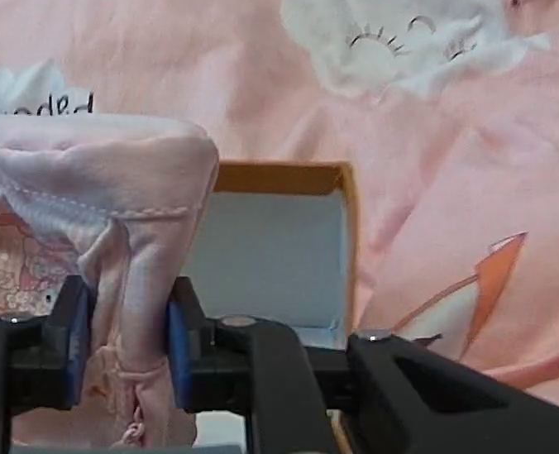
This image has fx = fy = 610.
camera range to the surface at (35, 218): 13.6 centimeters
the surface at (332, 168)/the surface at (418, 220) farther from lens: The surface at (418, 220)
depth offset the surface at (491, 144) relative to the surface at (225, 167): 10.9 centimeters
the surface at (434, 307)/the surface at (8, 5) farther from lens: The surface at (8, 5)
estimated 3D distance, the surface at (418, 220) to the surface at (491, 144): 8.7 centimeters
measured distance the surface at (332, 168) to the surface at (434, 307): 7.9 centimeters
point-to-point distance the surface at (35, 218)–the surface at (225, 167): 12.8 centimeters
